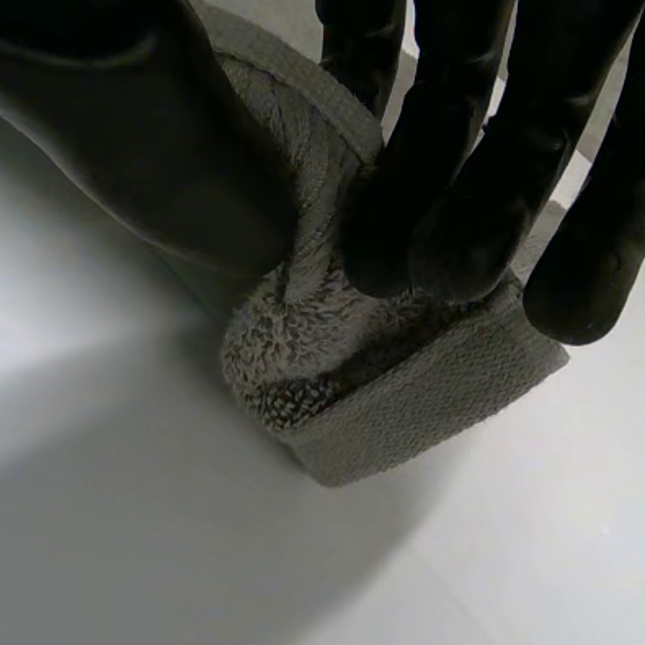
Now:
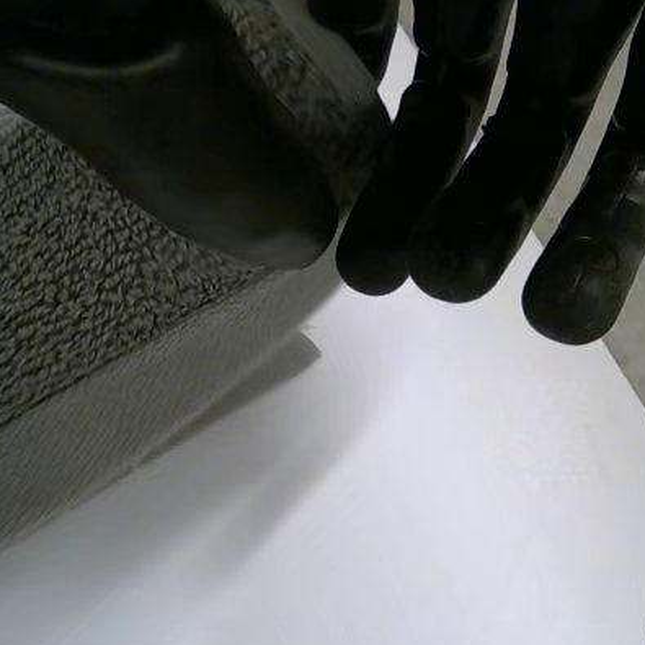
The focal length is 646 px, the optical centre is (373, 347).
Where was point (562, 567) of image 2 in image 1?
out of view
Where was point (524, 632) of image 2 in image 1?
out of view
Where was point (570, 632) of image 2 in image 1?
out of view
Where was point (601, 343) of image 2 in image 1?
out of view
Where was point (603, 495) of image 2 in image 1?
out of view
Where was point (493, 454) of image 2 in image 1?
out of view
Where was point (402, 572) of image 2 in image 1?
out of view
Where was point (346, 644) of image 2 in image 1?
out of view
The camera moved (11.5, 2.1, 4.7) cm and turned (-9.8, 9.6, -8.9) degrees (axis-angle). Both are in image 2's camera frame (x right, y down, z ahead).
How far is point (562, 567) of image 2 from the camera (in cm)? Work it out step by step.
Same point in image 1: out of view, so can't triangulate
Depth ≈ 37.7 cm
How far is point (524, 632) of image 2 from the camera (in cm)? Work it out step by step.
Same point in image 1: out of view, so can't triangulate
Depth ≈ 32.8 cm
